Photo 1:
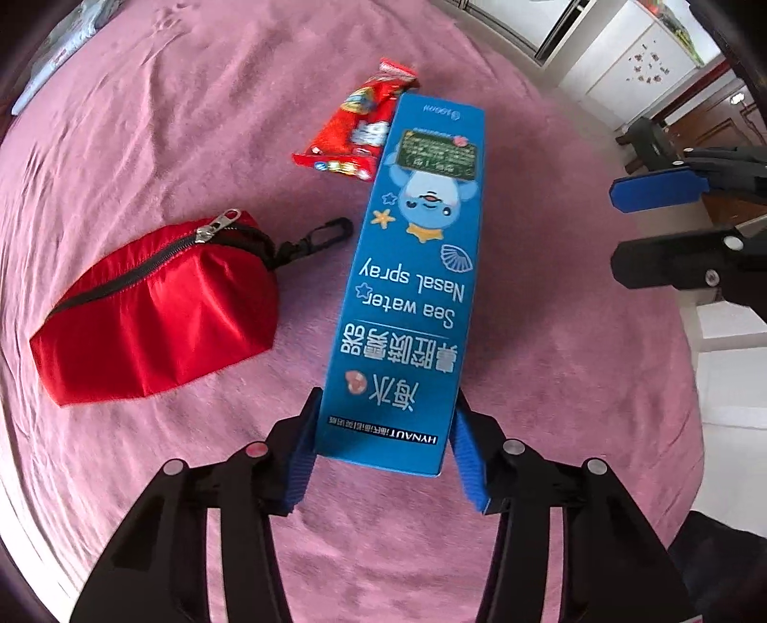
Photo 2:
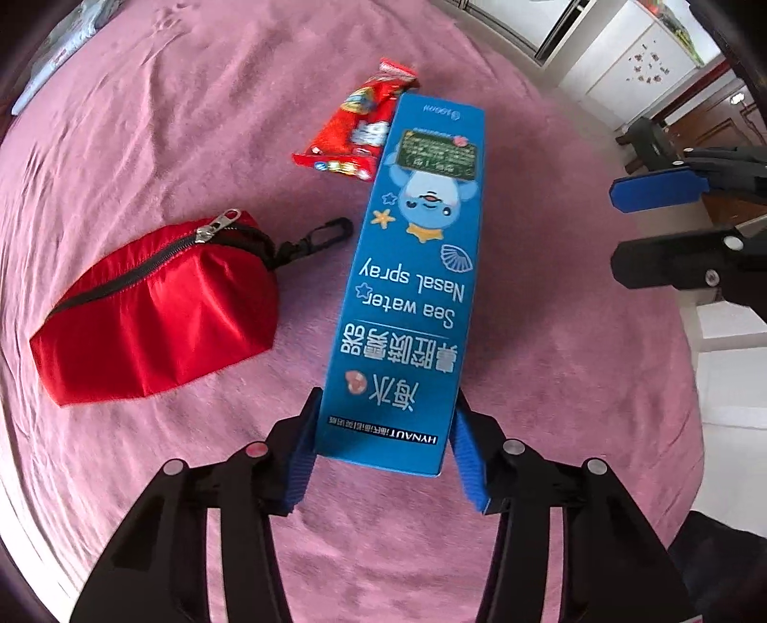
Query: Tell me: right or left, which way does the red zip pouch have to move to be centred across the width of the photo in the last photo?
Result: right
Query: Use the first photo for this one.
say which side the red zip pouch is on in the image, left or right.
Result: left
